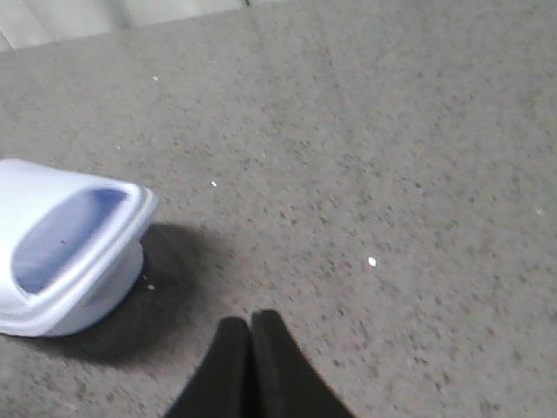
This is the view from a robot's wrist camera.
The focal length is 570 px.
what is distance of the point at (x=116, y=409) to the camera 280 mm.
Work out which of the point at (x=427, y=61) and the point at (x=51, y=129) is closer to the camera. The point at (x=427, y=61).
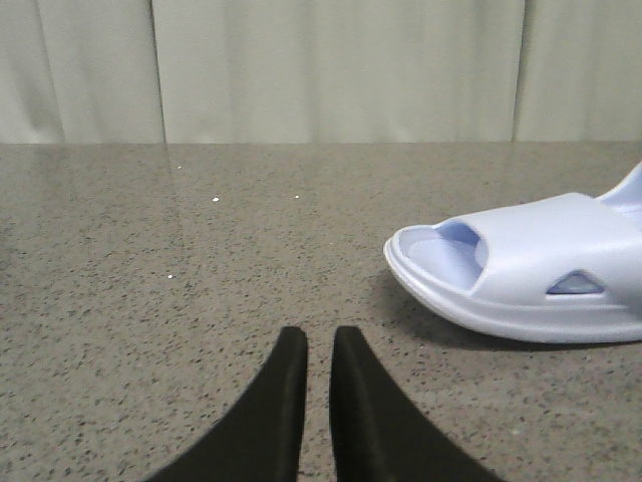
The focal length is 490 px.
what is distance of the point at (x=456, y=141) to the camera 626 mm.
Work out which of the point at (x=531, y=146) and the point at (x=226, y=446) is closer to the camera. The point at (x=226, y=446).
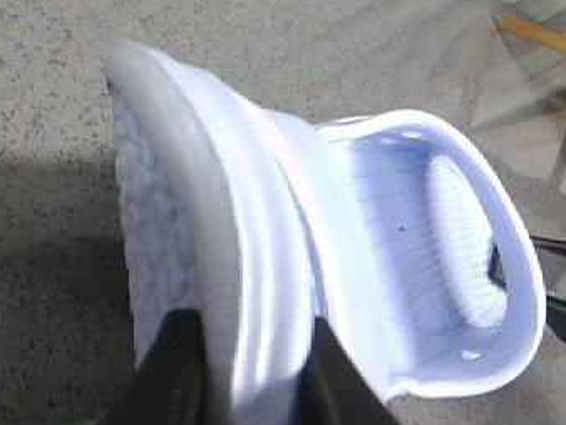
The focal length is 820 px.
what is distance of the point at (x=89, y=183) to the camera 320 mm.
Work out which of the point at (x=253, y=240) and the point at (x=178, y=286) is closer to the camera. The point at (x=253, y=240).
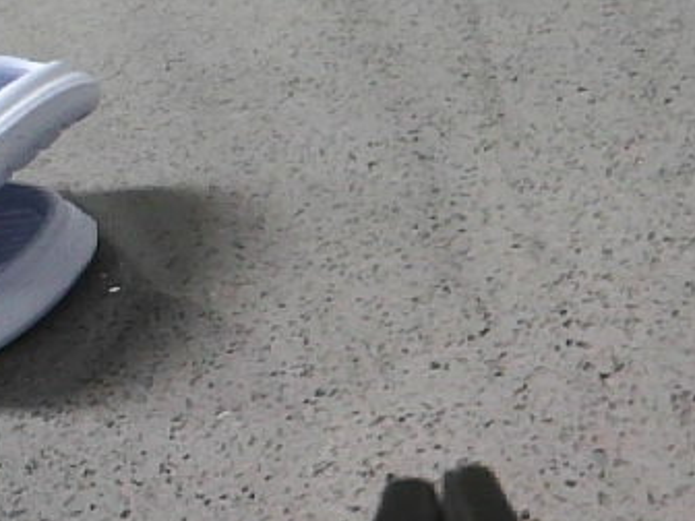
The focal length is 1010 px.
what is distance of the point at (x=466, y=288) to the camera 274 mm.
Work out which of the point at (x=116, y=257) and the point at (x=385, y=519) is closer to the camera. The point at (x=385, y=519).
